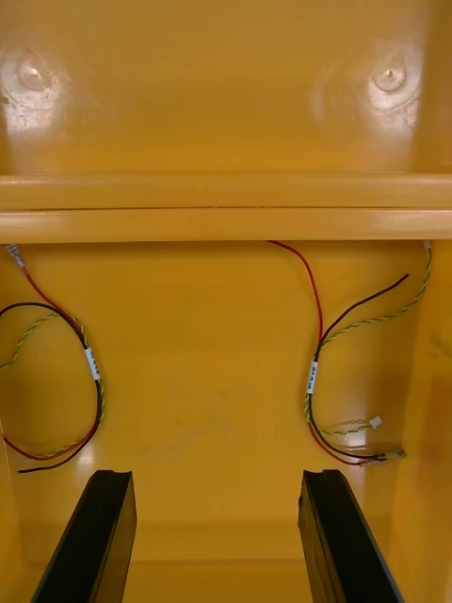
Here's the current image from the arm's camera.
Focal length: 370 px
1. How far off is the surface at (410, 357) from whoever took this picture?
10.4 in.
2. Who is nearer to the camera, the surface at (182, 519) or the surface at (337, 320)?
The surface at (337, 320).
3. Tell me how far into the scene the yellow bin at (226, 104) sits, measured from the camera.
8.6 in.
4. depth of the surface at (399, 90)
8.7 in.
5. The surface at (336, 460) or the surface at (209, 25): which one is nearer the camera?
The surface at (209, 25).
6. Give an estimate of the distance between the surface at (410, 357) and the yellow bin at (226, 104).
8.3 in.
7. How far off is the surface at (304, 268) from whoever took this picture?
9.7 in.
